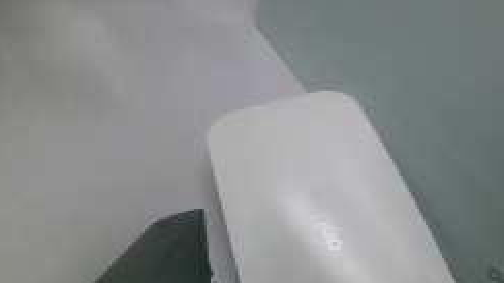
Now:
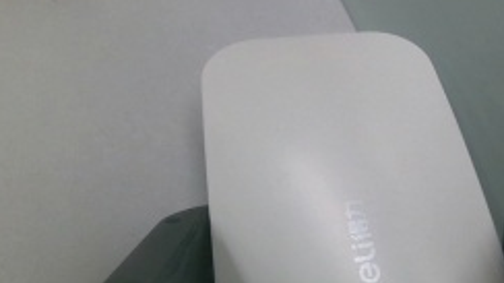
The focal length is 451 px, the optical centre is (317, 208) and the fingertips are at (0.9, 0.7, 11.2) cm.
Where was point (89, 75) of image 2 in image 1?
[127, 153]
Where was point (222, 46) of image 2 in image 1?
[217, 117]
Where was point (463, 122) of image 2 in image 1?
[394, 152]
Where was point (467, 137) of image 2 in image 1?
[399, 164]
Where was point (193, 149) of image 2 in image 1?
[207, 192]
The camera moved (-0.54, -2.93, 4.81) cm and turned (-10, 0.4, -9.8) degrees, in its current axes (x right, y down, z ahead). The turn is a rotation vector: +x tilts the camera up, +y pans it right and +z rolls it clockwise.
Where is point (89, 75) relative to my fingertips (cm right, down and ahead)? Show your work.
In image 1: (127, 153)
Lens distortion: small
With the camera's turn undone = (127, 153) rotated by (10, -0.4, 9.8) degrees = (134, 37)
Disparity in x = 134 - 89 = 45 px
Pixels from centre = 134 - 317 = -183 px
Depth = (focal length * move right - pixels from centre * move ahead) / disparity = (451 * (-0.54) - (-183) * 4.81) / 45 = (-243.54 - (-880.23)) / 45 = 636.69 / 45 = 14.1 cm
Right of the camera = (x - centre x) * depth / focal length = (89 - 317) * 14.1 / 451 = -7.1 cm
Down from the camera = (y - centre y) * depth / focal length = (75 - 208) * 14.1 / 451 = -4.2 cm
Offset = (right, down, depth) - fingertips = (-7.1, -4.2, 14.1) - (0.9, 0.7, 11.2) = (-8.0, -4.9, 2.9) cm
Would closing now pinch that exact spot? no
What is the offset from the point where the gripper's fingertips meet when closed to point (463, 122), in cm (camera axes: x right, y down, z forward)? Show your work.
In image 1: (394, 152)
Lens distortion: small
With the camera's turn undone = (394, 152) rotated by (10, -0.4, 9.8) degrees = (409, 84)
Disparity in x = 409 - 463 = -54 px
Pixels from centre = 409 - 317 = 92 px
Depth = (focal length * move right - pixels from centre * move ahead) / disparity = (451 * (-0.54) - 92 * 4.81) / (-54) = (-243.54 - 442.52) / (-54) = -686.06 / (-54) = 12.7 cm
Right of the camera = (x - centre x) * depth / focal length = (463 - 317) * 12.7 / 451 = 4.1 cm
Down from the camera = (y - centre y) * depth / focal length = (122 - 208) * 12.7 / 451 = -2.4 cm
Offset = (right, down, depth) - fingertips = (4.1, -2.4, 12.7) - (0.9, 0.7, 11.2) = (3.2, -3.1, 1.5) cm
Would closing now pinch that exact spot? no
